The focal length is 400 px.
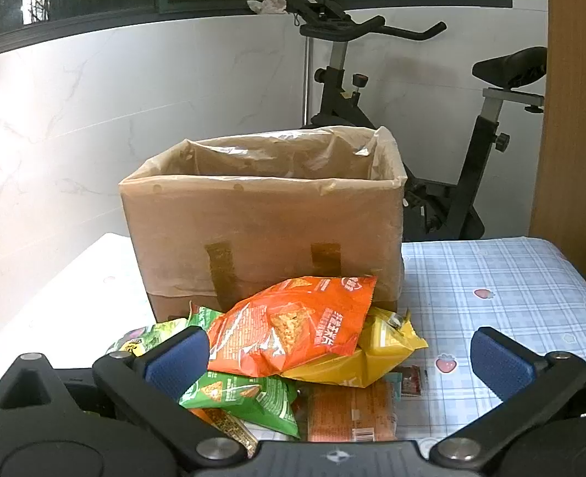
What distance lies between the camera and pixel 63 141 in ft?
3.602

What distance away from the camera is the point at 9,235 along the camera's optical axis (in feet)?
3.419

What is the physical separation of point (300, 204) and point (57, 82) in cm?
107.6

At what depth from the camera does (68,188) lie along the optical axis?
3.775ft

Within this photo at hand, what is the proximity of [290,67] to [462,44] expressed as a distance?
28.58 inches

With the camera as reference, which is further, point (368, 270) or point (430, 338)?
point (430, 338)

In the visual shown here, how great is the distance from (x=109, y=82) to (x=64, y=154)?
0.266 metres

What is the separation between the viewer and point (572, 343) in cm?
40.7

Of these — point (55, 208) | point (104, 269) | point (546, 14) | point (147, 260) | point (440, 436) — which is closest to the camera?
point (440, 436)

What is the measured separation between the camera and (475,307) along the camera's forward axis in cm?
50.4

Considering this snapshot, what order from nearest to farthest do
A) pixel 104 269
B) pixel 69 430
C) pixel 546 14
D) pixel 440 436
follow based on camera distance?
pixel 69 430 < pixel 440 436 < pixel 104 269 < pixel 546 14

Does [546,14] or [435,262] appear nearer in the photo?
[435,262]

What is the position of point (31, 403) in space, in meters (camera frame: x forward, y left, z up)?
(0.076, 0.063, -0.039)

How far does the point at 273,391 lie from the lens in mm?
348

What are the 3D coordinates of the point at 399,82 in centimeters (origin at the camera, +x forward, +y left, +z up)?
(141.8, -39.0, 58.6)

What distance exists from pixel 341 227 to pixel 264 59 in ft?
4.406

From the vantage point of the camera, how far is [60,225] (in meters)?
1.159

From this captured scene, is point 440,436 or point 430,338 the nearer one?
point 440,436

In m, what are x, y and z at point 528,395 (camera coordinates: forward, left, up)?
(0.065, -0.044, -0.031)

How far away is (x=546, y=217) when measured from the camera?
67.1 cm

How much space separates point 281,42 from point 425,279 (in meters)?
1.321

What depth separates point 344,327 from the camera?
0.308 metres

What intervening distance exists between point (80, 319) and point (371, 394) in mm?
450
